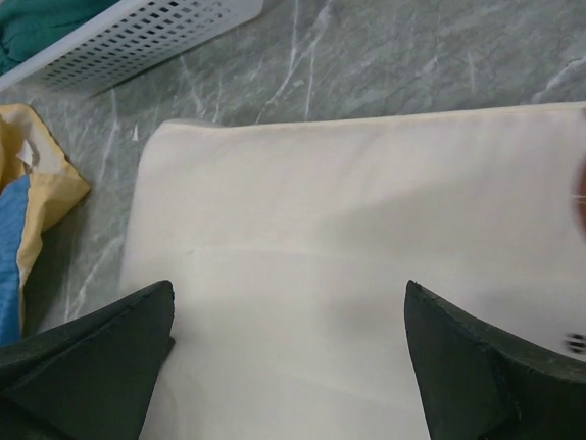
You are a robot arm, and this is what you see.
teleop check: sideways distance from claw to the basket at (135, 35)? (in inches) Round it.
Probably 5 inches to the left.
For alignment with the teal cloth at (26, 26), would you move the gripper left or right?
For the teal cloth at (26, 26), it's left.
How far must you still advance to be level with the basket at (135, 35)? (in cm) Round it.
The basket at (135, 35) is 27 centimeters ahead.
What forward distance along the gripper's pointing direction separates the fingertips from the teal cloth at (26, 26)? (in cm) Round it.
I'd say 27 centimeters.
